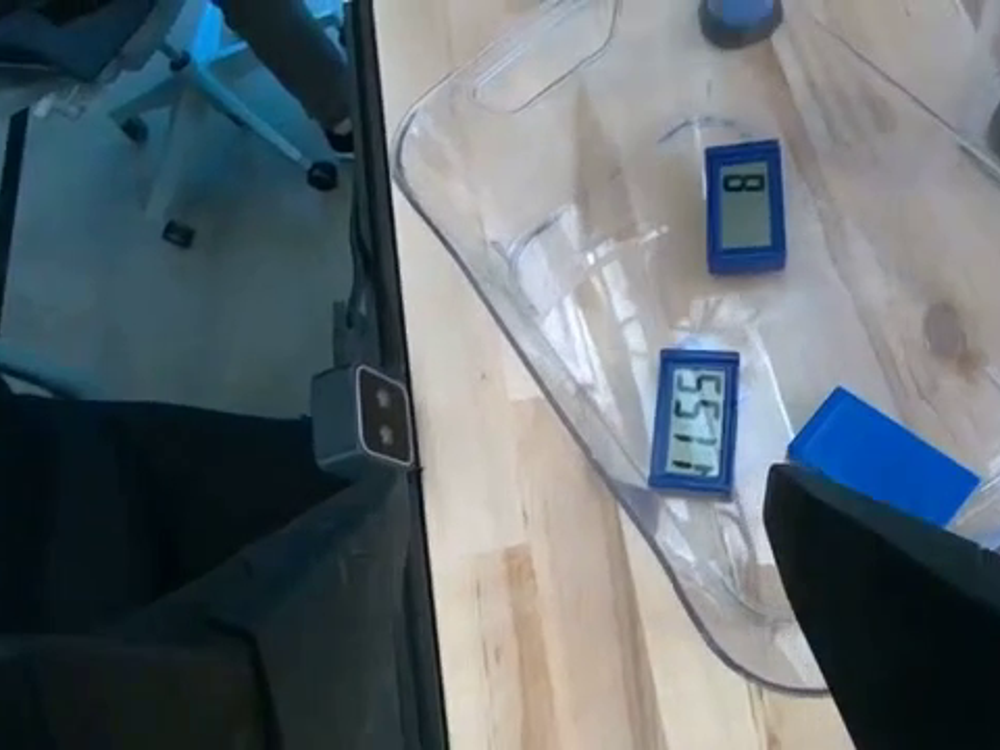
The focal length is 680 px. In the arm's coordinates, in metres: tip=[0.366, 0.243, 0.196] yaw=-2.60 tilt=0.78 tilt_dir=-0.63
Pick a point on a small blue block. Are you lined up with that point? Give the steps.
Small blue block: pixel (853, 444)
Spot straight below the gripper: (730, 569)
Gap right in the picture ≈ 0.053 m
Gap up in the picture ≈ 0.045 m
Picture right, in the arm's axes = (cos(yaw), sin(yaw)) = (cos(-2.60), sin(-2.60)) = (-0.857, -0.516)
Picture up, in the arm's axes = (-sin(yaw), cos(yaw)) = (0.516, -0.857)
Move = gap right × picture right + gap up × picture up = 0.053 × (-0.857, -0.516) + 0.045 × (0.516, -0.857) = (-0.022, -0.066) m
New position = tip + move = (0.366, 0.243) + (-0.022, -0.066) = (0.344, 0.177) m
Length of the move = √((-0.022)² + (-0.066)²) = 0.070 m
Lined up (within 0.02 m)? 0.070 ≥ 0.02, so no
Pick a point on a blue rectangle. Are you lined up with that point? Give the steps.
Blue rectangle: pixel (678, 357)
Spot straight below the gripper: (730, 569)
Gap right in the picture ≈ -0.013 m
Gap up in the picture ≈ 0.089 m
Picture right, in the arm's axes = (cos(yaw), sin(yaw)) = (cos(-2.60), sin(-2.60)) = (-0.857, -0.516)
Picture up, in the arm's axes = (-sin(yaw), cos(yaw)) = (0.516, -0.857)
Move = gap right × picture right + gap up × picture up = -0.013 × (-0.857, -0.516) + 0.089 × (0.516, -0.857) = (0.057, -0.070) m
New position = tip + move = (0.366, 0.243) + (0.057, -0.070) = (0.423, 0.173) m
Length of the move = √(0.057² + (-0.070)²) = 0.090 m
Lined up (within 0.02 m)? 0.090 ≥ 0.02, so no
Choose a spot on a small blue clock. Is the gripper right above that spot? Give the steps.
Small blue clock: pixel (692, 467)
Spot straight below the gripper: (730, 569)
Gap right in the picture ≈ -0.011 m
Gap up in the picture ≈ 0.040 m
Picture right, in the arm's axes = (cos(yaw), sin(yaw)) = (cos(-2.60), sin(-2.60)) = (-0.857, -0.516)
Picture up, in the arm's axes = (-sin(yaw), cos(yaw)) = (0.516, -0.857)
Move = gap right × picture right + gap up × picture up = -0.011 × (-0.857, -0.516) + 0.040 × (0.516, -0.857) = (0.030, -0.029) m
New position = tip + move = (0.366, 0.243) + (0.030, -0.029) = (0.396, 0.214) m
Length of the move = √(0.030² + (-0.029)²) = 0.042 m
Lined up (within 0.02 m)? 0.042 ≥ 0.02, so no
